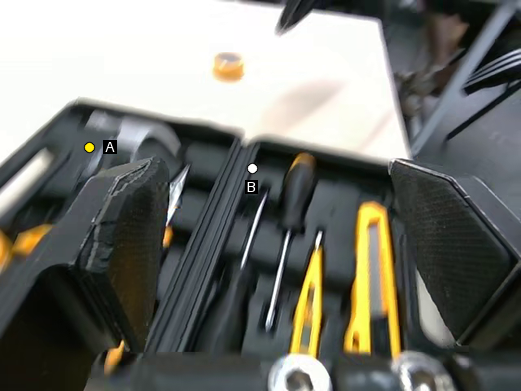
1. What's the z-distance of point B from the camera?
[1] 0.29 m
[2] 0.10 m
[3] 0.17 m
[1]
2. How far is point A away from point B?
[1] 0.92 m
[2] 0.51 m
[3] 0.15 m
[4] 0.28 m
[3]
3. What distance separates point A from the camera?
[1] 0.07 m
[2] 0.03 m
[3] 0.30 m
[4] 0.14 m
[3]
